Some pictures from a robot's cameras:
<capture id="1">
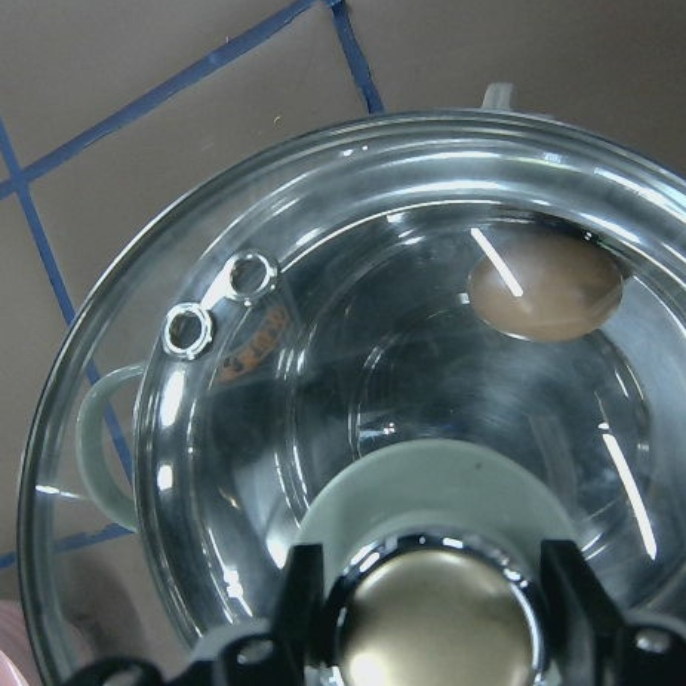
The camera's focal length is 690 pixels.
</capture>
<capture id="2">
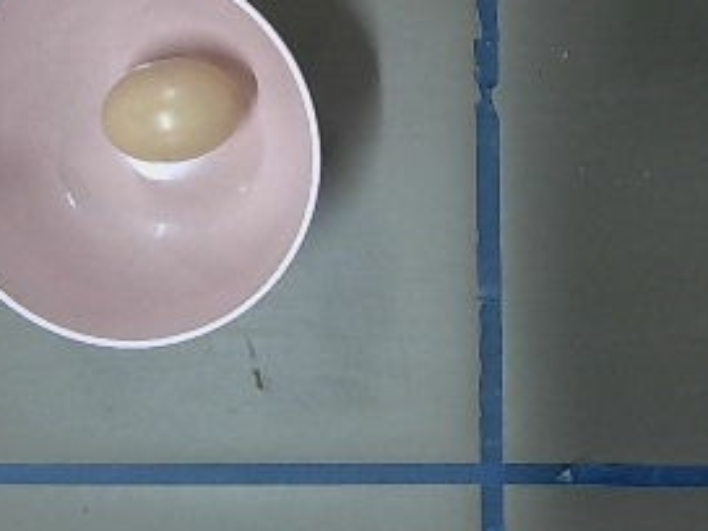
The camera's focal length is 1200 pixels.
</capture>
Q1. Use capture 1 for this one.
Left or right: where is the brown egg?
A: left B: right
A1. B: right

